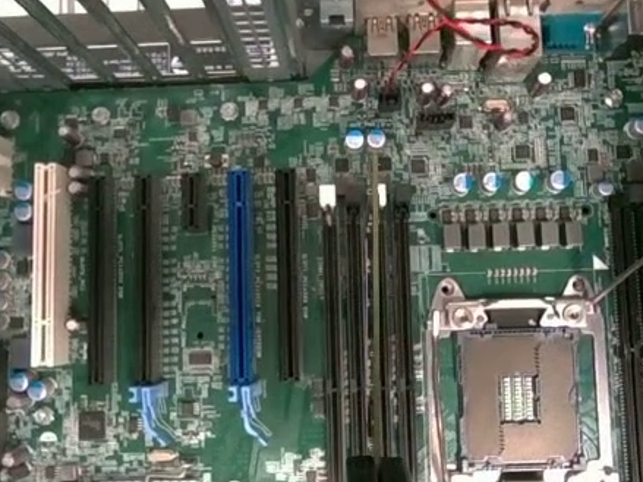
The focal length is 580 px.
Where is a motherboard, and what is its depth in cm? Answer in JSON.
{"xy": [160, 120], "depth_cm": 25.9}
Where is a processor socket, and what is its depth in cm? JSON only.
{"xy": [516, 399], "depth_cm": 24.3}
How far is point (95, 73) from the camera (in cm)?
24.9
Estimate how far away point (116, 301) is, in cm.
25.2
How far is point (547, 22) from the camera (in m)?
0.245
